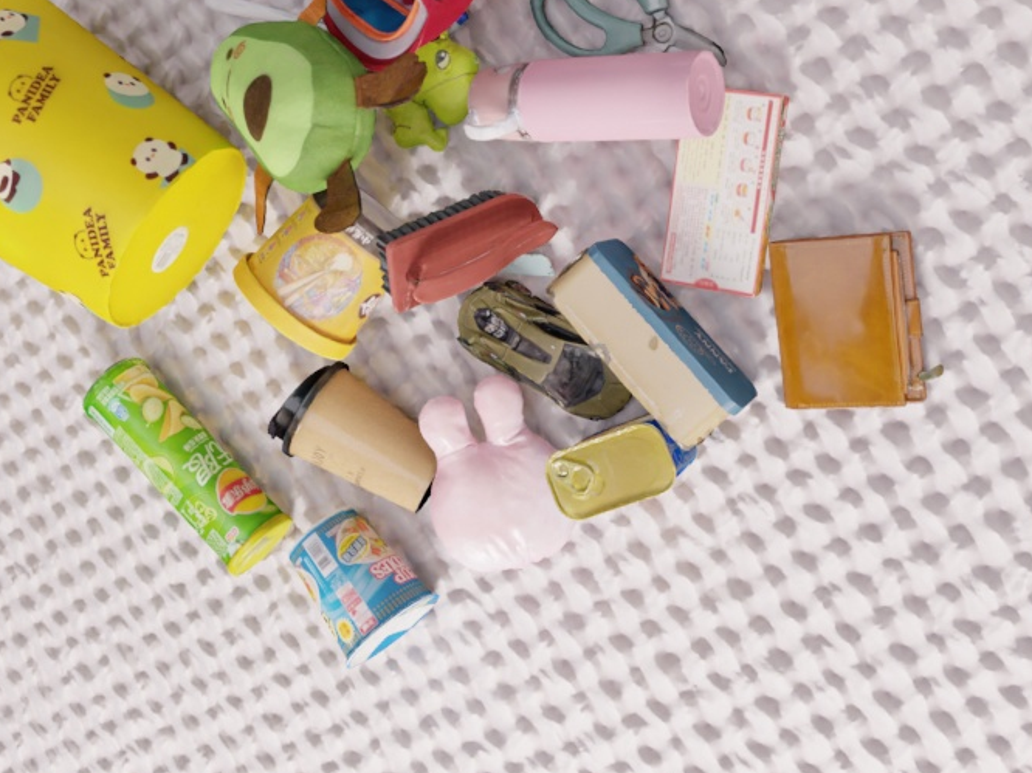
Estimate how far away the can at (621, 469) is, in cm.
111.5
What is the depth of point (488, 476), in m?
1.130
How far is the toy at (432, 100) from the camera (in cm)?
118.0
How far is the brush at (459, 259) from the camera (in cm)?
112.6
